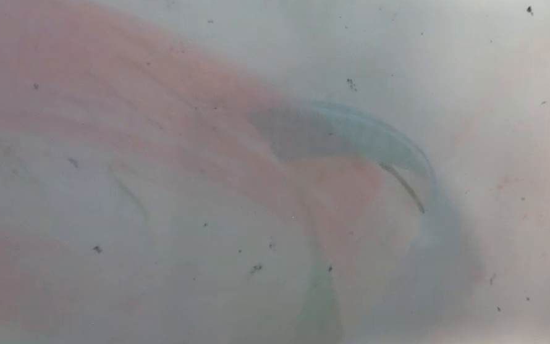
In this picture, how far from the camera is the surface at (406,324), in inches?
4.5 inches
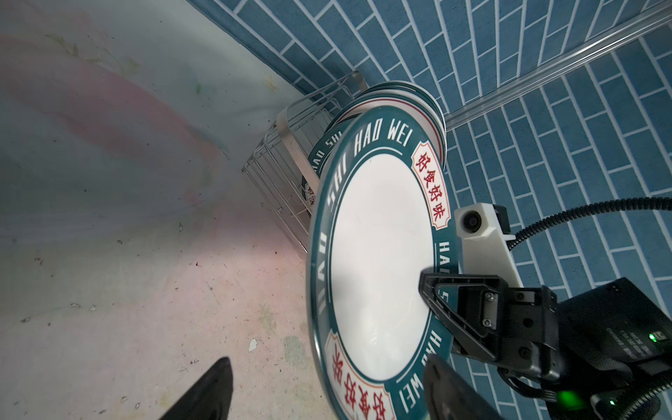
In this picture, how far from the camera is the surface at (266,82), in inches?
15.3 inches
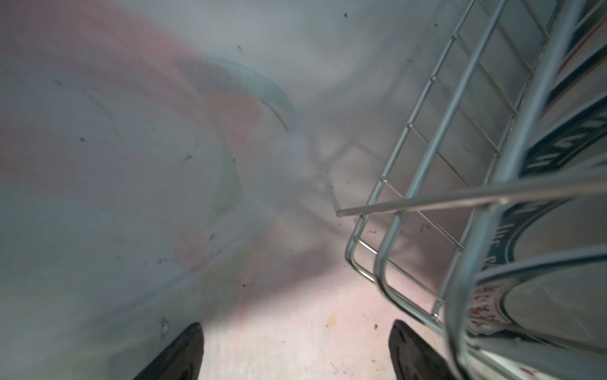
In this picture, how far from the camera is the surface at (376,314), in inches?
5.3 inches
